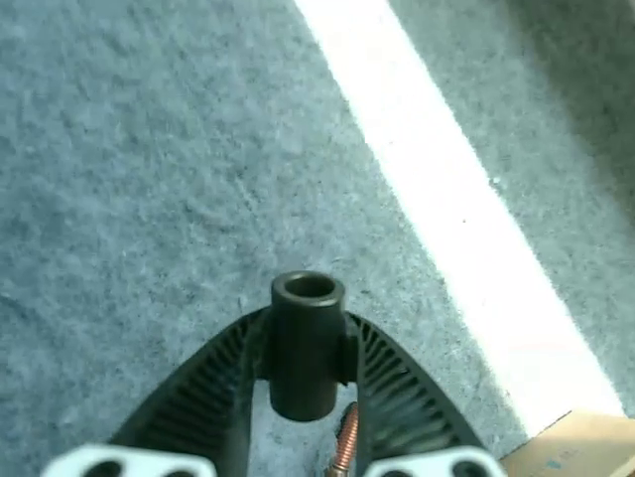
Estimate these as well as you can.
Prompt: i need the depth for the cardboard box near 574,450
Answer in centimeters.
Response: 21.1 cm.

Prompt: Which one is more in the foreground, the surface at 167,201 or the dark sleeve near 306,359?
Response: The dark sleeve near 306,359.

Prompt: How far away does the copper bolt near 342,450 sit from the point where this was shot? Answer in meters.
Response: 0.198 m.

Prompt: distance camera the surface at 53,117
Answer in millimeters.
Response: 186 mm.

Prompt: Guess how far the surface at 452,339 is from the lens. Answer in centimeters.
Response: 23.1 cm.

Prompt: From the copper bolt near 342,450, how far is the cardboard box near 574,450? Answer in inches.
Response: 4.4 in.

